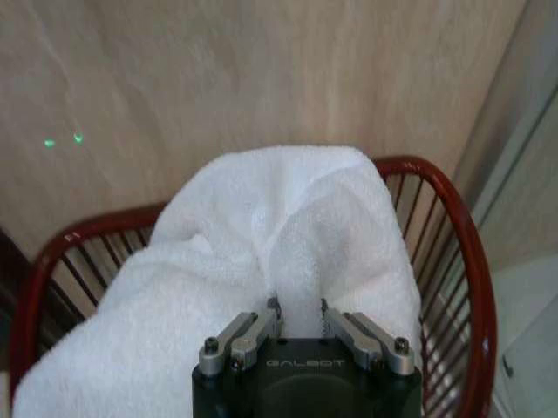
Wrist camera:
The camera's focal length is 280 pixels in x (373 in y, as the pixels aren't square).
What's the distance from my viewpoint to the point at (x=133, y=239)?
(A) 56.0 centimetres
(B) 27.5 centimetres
B
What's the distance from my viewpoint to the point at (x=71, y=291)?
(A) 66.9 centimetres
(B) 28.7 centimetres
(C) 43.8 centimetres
B
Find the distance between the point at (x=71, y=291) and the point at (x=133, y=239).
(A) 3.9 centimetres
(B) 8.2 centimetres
B
